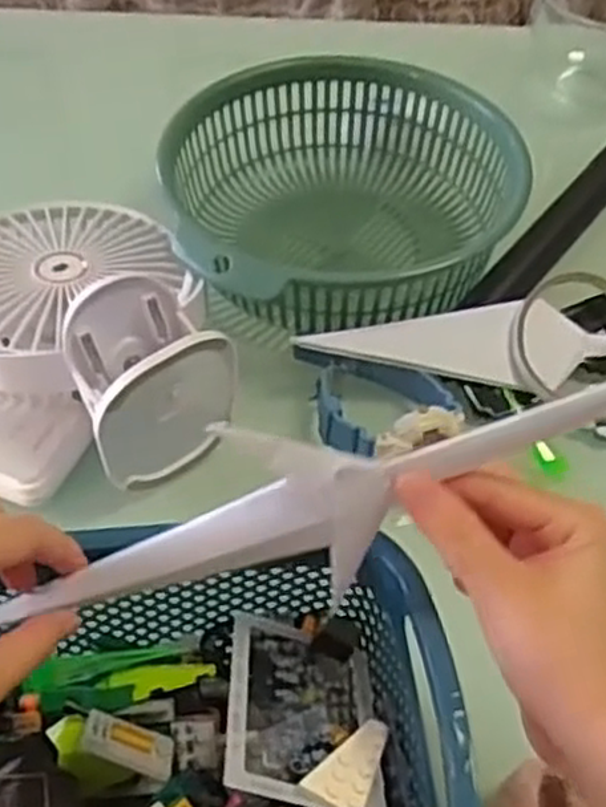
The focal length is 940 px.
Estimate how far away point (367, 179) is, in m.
0.57
